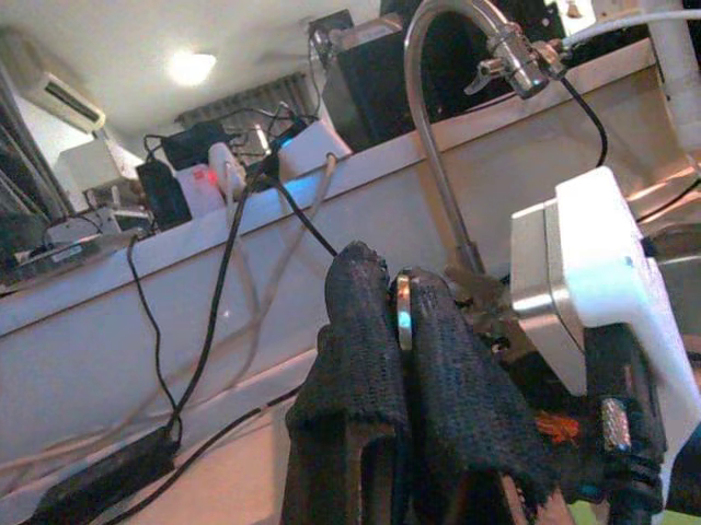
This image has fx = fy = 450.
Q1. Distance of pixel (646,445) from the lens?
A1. about 7.6 centimeters

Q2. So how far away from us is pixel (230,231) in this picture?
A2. about 47.6 centimeters

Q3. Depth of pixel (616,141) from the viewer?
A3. about 60.7 centimeters

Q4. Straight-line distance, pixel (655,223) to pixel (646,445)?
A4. about 63.0 centimeters

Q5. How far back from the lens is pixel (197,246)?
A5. about 48.0 centimeters

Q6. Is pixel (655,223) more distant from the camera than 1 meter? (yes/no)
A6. no

